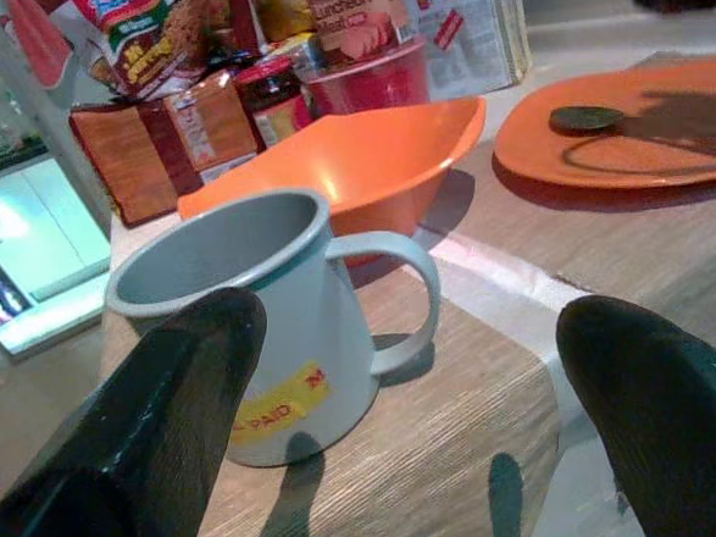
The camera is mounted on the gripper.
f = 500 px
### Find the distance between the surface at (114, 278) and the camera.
18.6 cm

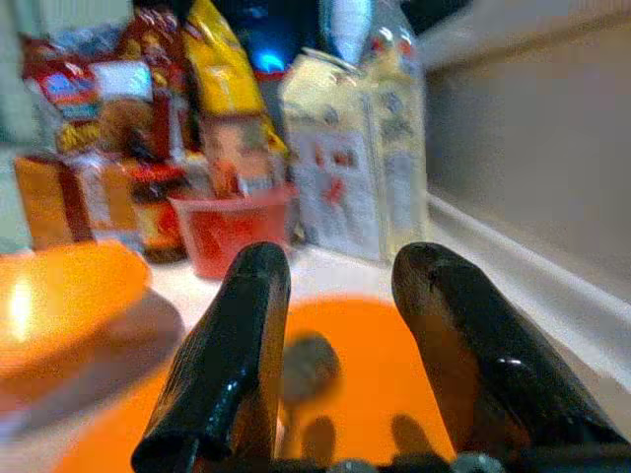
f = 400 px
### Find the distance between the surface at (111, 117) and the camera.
44.9 cm

